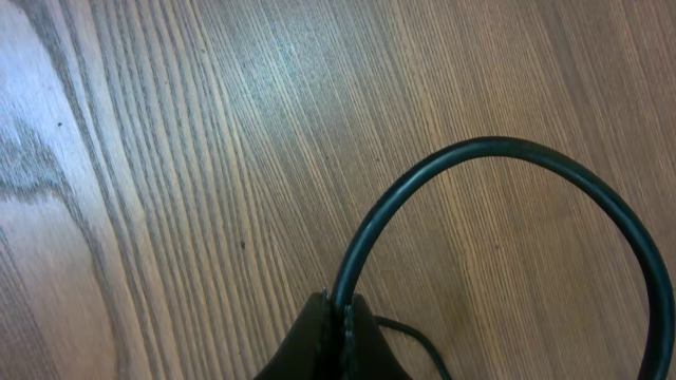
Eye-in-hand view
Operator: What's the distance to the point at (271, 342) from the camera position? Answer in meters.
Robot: Maybe 0.229m.
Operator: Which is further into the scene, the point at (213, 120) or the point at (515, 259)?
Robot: That would be the point at (515, 259).
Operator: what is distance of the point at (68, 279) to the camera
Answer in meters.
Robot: Somewhere near 0.210m.
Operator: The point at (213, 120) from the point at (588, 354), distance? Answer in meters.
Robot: About 0.332m apart.
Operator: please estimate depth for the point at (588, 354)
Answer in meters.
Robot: The point at (588, 354) sits about 0.268m away.
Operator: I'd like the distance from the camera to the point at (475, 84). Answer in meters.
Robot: I'd say 0.251m.
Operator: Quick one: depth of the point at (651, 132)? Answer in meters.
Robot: The point at (651, 132) sits about 0.276m away.
